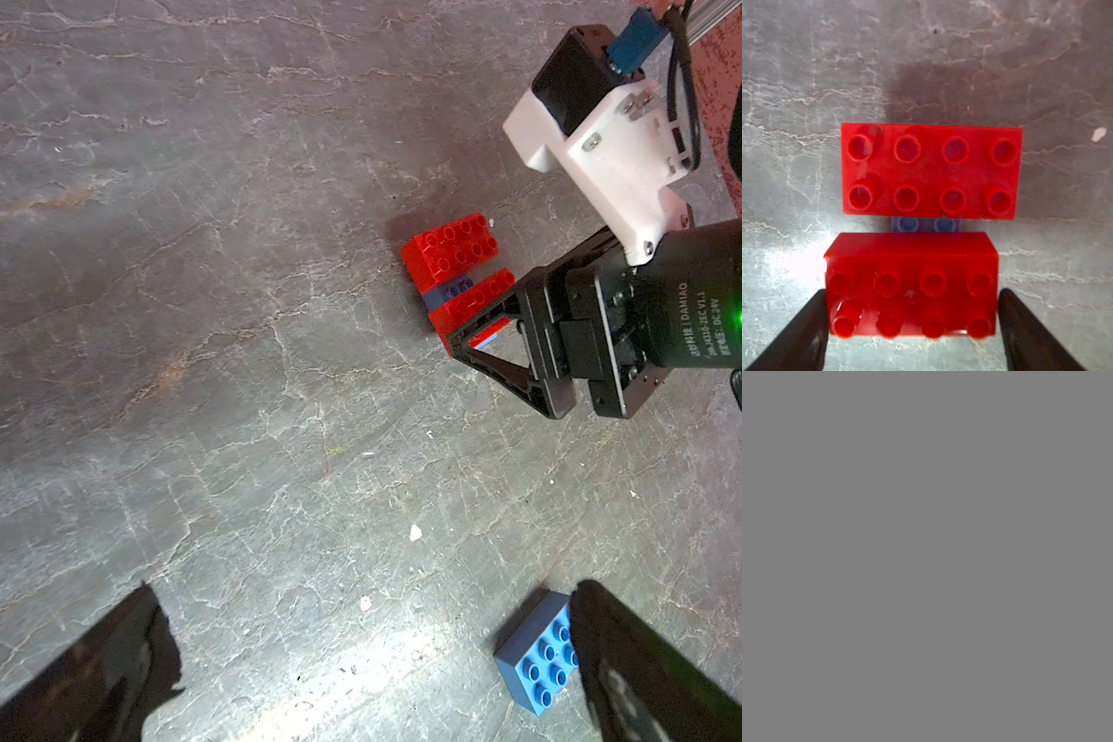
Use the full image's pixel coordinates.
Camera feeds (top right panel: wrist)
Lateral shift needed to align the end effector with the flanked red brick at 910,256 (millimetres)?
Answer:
2 to the left
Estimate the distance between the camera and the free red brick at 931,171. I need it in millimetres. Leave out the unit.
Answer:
81
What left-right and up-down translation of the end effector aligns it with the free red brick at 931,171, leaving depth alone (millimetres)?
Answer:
5 to the right, 52 up
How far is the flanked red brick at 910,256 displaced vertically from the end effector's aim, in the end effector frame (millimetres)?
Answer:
22 up
